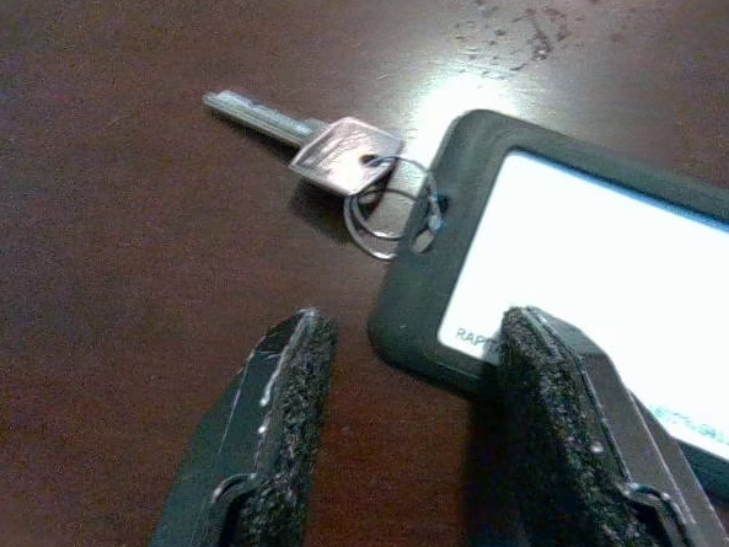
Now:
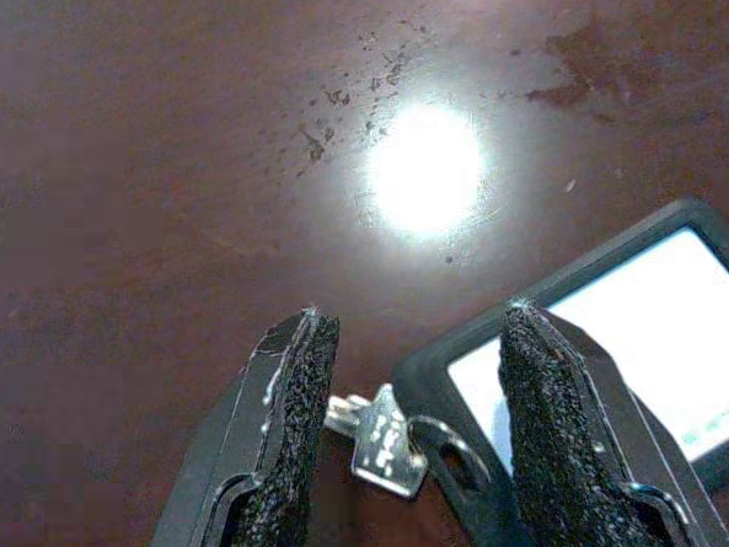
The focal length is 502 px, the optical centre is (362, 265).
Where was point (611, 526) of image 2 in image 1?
on the gripper
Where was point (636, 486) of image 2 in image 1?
on the gripper
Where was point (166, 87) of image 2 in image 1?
out of view
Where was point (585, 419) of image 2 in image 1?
on the gripper
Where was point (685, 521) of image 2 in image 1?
on the gripper
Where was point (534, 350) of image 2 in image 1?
on the gripper
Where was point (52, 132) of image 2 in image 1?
out of view
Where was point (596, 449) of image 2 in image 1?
on the gripper
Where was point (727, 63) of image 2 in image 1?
out of view
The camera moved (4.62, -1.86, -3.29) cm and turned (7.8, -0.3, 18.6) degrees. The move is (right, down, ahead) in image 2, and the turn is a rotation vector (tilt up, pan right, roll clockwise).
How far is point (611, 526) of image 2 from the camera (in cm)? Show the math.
Match in image 1: it moves with the camera, so can't triangulate
Depth ≈ 6.0 cm
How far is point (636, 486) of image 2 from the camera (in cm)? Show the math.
Match in image 1: it moves with the camera, so can't triangulate
Depth ≈ 6.2 cm
